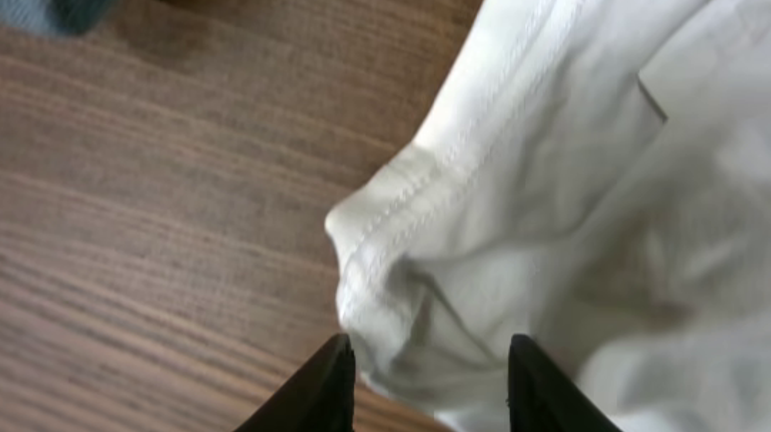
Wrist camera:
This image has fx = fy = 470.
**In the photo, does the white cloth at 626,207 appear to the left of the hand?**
no

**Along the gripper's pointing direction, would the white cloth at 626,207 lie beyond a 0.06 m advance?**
no

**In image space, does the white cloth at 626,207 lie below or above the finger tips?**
above

